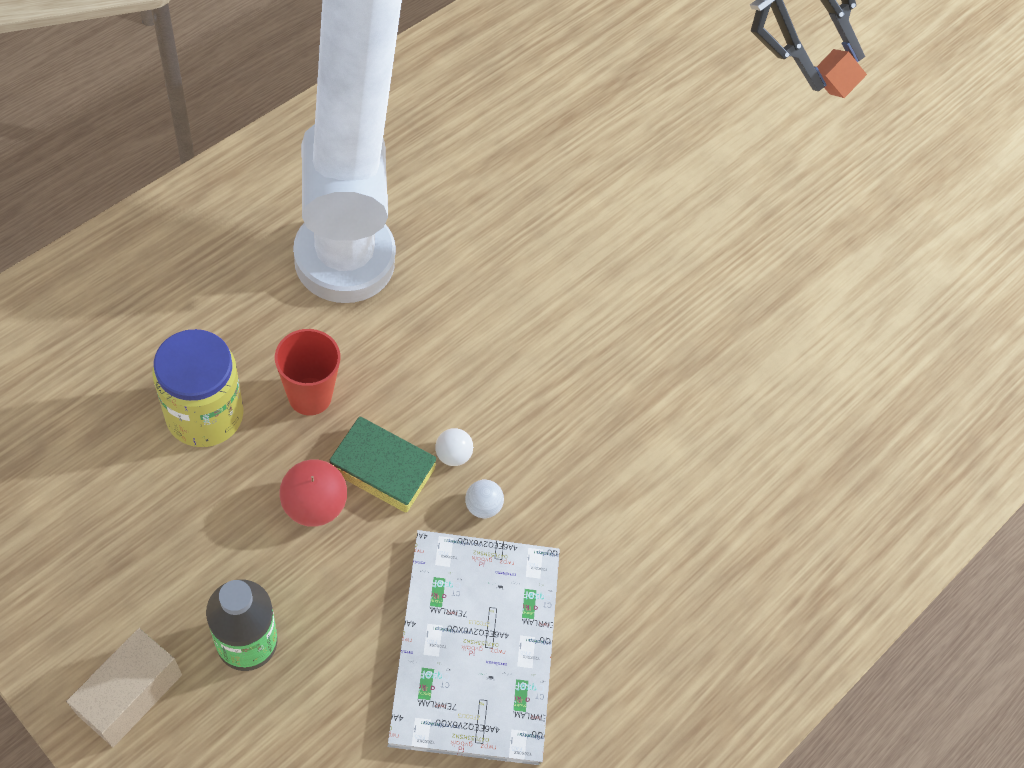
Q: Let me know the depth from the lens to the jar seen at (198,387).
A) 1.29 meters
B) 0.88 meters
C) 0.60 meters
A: A
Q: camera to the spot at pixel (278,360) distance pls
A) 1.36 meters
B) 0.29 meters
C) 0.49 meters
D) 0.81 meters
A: A
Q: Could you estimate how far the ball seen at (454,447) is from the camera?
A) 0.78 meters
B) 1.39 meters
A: B
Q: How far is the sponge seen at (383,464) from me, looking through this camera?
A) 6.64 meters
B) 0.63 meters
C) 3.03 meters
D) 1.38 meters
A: D
